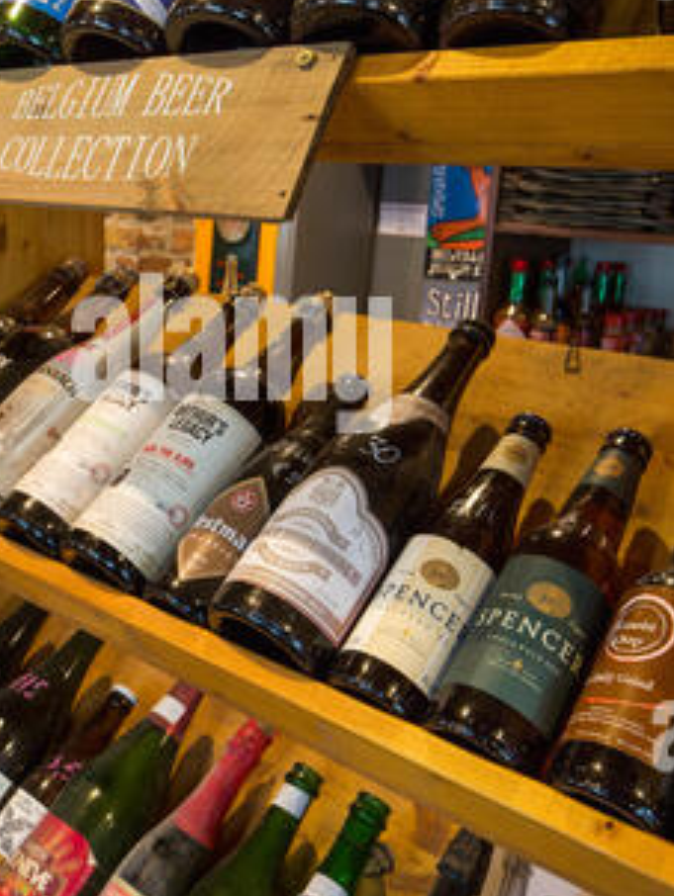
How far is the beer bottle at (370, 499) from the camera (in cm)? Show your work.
Edge pixels: (474, 320), (259, 655)
True span ≈ 30.8 cm
Span in pixels = √((474 − 259)² + (655 − 320)²) = 398 px
Focal length ≈ 830 px
Depth = focal length × true span / span in pixels = 830 × 30.8 / 398 = 64.2 cm
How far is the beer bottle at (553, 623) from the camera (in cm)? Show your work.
Edge pixels: (638, 431), (475, 753)
True span ≈ 24.1 cm
Span in pixels = √((638 − 475)² + (753 − 431)²) = 361 px
Depth = focal length × true span / span in pixels = 830 × 24.1 / 361 = 55.4 cm
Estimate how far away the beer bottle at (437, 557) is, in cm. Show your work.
Edge pixels: (525, 412), (372, 705)
True span ≈ 23.8 cm
Span in pixels = √((525 − 372)² + (705 − 412)²) = 331 px
Depth = focal length × true span / span in pixels = 830 × 23.8 / 331 = 59.7 cm
